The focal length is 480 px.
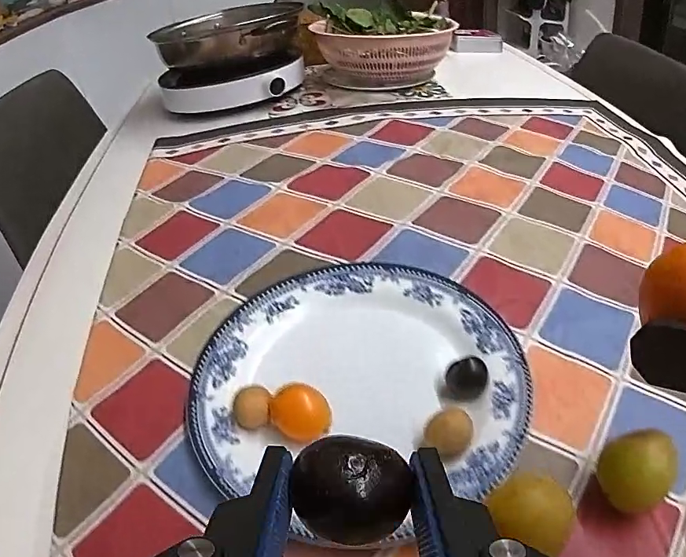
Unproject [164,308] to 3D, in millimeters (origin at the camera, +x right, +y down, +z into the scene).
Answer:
(-149, 22, 385)

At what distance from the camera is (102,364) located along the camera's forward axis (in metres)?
0.339

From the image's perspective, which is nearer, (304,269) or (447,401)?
(447,401)

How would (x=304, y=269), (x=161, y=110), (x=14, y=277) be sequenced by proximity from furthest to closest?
(x=14, y=277) > (x=161, y=110) > (x=304, y=269)

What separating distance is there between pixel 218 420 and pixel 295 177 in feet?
1.065

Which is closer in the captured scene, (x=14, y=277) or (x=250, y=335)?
(x=250, y=335)

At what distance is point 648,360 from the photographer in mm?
111

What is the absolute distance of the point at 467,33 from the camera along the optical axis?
3.227ft

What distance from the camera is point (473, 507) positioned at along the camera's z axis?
0.287ft

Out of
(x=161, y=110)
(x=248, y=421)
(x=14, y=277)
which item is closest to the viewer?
(x=248, y=421)

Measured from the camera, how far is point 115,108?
1.740 m

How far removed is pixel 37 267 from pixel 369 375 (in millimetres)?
392

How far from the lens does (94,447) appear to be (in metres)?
0.281

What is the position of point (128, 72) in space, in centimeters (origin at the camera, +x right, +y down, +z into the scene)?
(-85.0, -84.9, 168.3)

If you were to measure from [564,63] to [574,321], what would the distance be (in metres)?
1.863

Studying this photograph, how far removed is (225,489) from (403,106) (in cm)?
60.5

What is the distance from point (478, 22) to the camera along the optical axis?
2.126 m

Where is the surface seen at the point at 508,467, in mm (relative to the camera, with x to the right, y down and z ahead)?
(92, 102, 239)

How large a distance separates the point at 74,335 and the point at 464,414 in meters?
0.321

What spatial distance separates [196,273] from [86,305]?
0.356ft

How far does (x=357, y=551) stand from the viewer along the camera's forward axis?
0.223 meters

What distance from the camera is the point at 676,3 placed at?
130.9cm

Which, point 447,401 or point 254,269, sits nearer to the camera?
point 447,401
